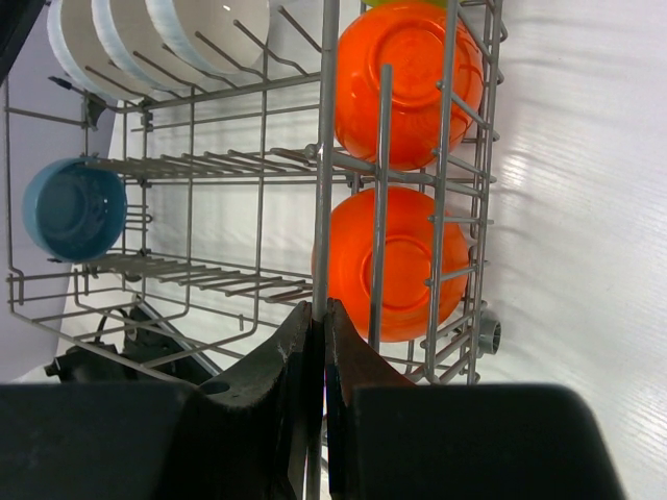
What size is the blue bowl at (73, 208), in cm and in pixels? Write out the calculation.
Actual size ≈ 11.1 cm
Edge pixels: (74, 158), (74, 261)
Size in pixels = 261 - 158 = 103 px
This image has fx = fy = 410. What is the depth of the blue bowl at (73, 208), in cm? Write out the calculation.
Distance = focal length × actual size / size in pixels = 410 × 11.1 / 103 = 44.2 cm
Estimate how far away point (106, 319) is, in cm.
61.4
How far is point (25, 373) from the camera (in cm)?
71.5
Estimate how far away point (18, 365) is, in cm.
70.0
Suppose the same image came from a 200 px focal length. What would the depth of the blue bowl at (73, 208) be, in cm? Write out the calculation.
Distance = focal length × actual size / size in pixels = 200 × 11.1 / 103 = 21.6 cm
